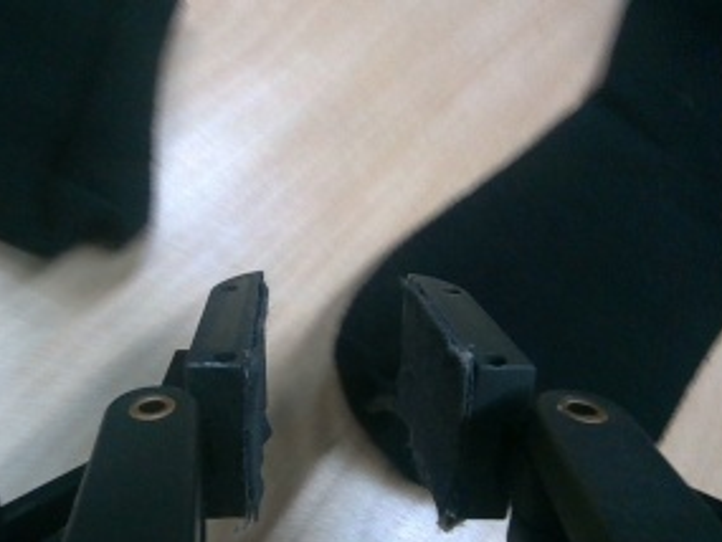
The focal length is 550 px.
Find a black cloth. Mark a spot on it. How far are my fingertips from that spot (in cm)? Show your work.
Where the fingertips would meet: pixel (330, 340), depth ~ 11.4 cm
Black cloth: pixel (614, 246), depth ~ 16.5 cm
Ahead = object depth - fingertip depth = 16.5 - 11.4 = 5.1 cm
Right of the fingertips ~ 9.0 cm
Down from the fingertips ~ -2.5 cm
Distance = sqrt(ahead**2 + right**2 + down**2) = sqrt(5.1**2 + 9.0**2 + (-2.5)**2) = 10.6 cm
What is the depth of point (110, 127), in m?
0.129
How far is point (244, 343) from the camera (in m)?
0.079
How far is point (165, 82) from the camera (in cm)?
15.6
